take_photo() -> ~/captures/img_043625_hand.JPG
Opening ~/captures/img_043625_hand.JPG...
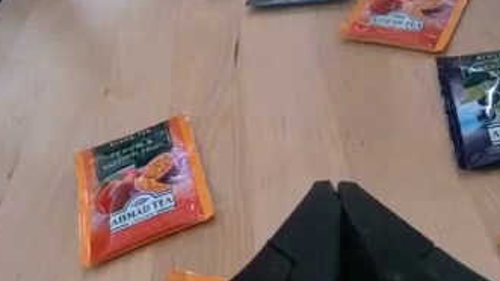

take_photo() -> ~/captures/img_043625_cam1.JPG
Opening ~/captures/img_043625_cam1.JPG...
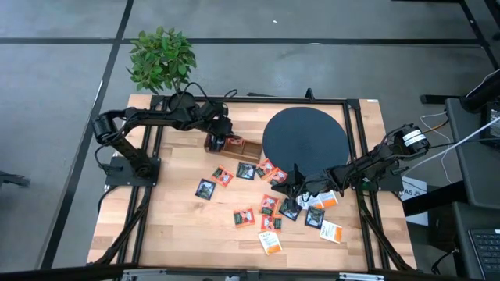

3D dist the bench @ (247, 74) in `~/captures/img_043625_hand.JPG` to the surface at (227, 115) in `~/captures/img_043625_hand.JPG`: 35mm
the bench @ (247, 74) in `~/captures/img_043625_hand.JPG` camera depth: 299mm
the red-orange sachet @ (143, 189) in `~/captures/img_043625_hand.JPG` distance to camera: 250mm
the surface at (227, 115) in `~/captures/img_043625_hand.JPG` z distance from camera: 279mm
